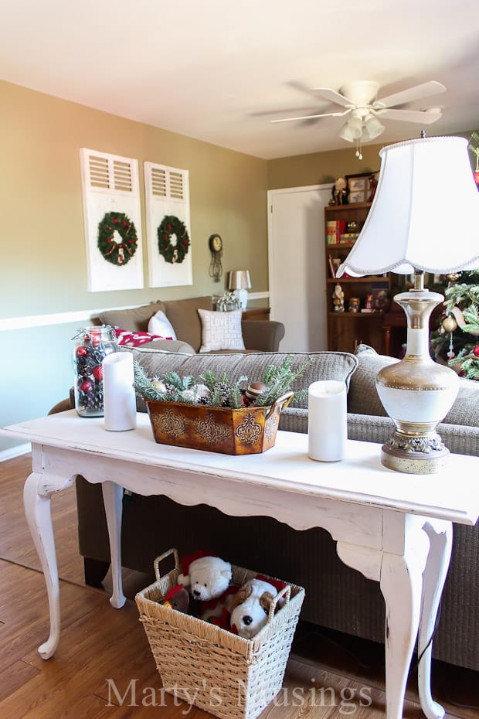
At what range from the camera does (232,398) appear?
4.47ft

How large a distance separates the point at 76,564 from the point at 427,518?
1.66 meters

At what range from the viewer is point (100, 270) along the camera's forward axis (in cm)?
448

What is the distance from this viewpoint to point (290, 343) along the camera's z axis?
6.87 m

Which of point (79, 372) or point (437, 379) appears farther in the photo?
point (79, 372)

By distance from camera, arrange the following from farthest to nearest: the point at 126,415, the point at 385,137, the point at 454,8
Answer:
the point at 385,137, the point at 454,8, the point at 126,415

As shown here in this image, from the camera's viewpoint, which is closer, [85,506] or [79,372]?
[79,372]

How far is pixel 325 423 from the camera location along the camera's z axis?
50.7 inches

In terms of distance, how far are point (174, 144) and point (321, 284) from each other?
238 cm

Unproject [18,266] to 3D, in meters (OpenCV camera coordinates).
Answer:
(-1.50, -0.63, 3.89)

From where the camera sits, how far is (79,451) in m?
1.57

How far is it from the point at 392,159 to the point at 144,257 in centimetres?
395

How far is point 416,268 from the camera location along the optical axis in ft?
3.68

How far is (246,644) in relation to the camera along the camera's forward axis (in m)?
1.32

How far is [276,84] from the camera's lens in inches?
155

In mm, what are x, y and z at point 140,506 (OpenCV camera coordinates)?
(-341, 506, 1963)

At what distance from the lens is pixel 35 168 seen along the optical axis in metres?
3.95

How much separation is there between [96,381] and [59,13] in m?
2.09

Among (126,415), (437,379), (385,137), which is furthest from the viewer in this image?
(385,137)

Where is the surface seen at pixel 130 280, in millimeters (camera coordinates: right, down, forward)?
(-918, -665, 4793)

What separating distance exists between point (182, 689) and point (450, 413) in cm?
103

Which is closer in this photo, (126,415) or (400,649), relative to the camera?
(400,649)

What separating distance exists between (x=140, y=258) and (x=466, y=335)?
106 inches
